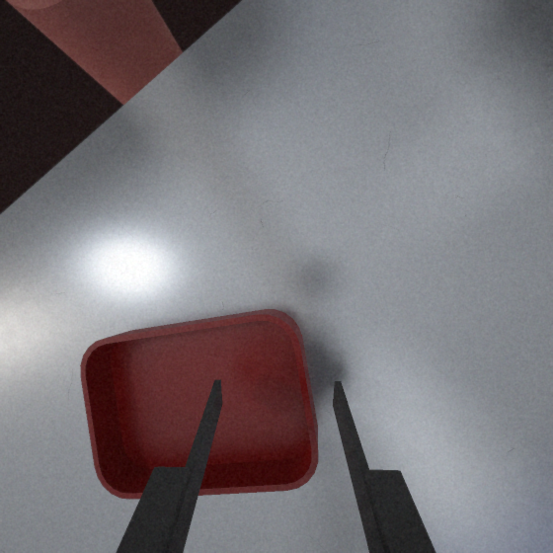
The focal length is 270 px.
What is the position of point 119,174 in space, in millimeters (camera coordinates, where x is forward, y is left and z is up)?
(194, 114, 74)

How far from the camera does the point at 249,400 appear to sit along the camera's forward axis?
6.97 inches

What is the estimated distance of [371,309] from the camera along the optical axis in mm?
168

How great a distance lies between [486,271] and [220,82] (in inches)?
8.27

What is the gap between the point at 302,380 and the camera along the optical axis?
0.151 metres

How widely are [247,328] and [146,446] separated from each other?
113 mm

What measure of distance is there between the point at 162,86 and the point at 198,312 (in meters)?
0.162

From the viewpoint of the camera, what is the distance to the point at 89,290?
0.649 ft

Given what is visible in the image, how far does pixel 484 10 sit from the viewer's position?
0.159 meters

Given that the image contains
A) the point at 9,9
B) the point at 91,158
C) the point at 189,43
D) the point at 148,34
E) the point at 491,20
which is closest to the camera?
the point at 491,20

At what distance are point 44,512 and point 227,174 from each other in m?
0.289

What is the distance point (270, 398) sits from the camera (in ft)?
0.574

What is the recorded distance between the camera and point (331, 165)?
0.172 m

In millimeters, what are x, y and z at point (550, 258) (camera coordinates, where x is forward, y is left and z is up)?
(154, -158, 11)

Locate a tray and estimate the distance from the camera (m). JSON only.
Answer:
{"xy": [172, 392], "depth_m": 0.185}

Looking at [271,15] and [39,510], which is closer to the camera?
[271,15]

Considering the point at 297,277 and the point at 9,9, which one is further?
the point at 9,9

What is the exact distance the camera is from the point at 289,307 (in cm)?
17.6
